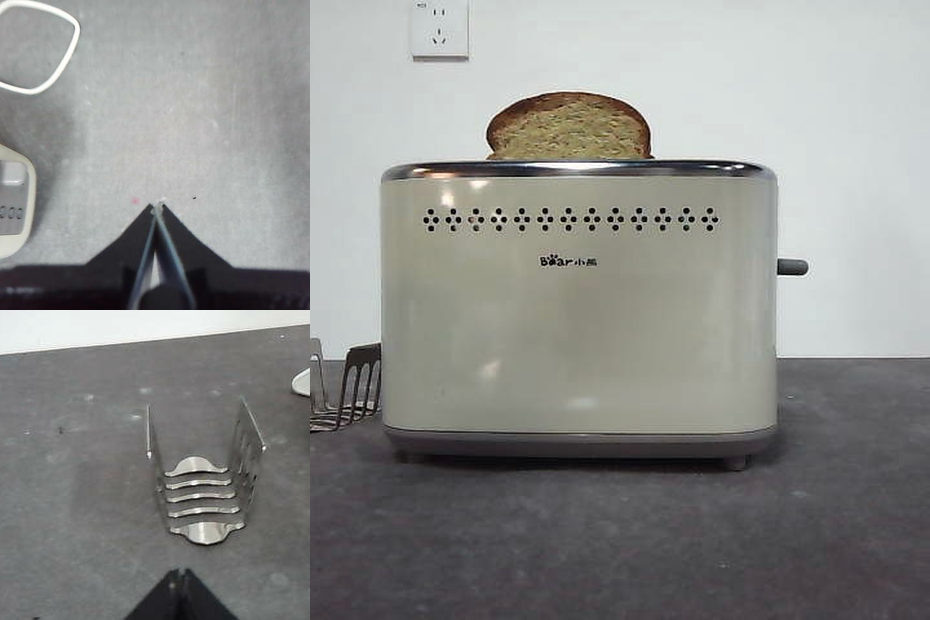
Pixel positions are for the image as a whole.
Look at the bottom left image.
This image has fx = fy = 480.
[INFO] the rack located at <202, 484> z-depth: 383 millimetres
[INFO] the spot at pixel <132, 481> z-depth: 397 millimetres
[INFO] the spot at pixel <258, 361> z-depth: 622 millimetres
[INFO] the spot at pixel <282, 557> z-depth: 303 millimetres
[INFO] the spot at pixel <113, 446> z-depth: 452 millimetres
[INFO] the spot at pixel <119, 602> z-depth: 282 millimetres
